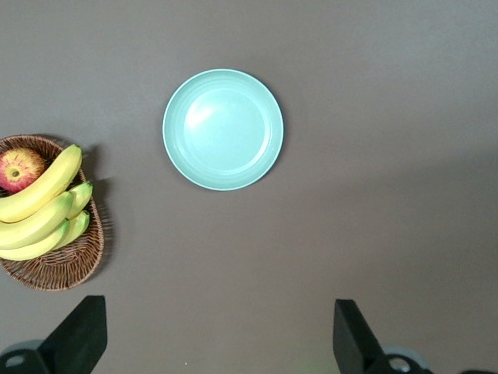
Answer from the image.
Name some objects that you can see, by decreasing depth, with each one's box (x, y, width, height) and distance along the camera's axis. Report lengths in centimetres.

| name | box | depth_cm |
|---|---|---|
| turquoise plate | [163, 69, 120, 122] | 65.7 |
| yellow banana | [53, 211, 37, 38] | 64.4 |
| yellow banana | [67, 181, 26, 38] | 62.6 |

